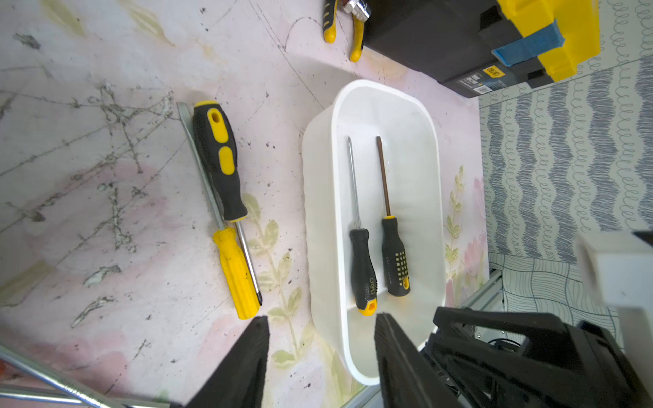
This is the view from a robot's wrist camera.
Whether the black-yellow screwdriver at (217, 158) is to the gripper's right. no
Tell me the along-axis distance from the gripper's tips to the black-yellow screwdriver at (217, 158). approximately 3.9in
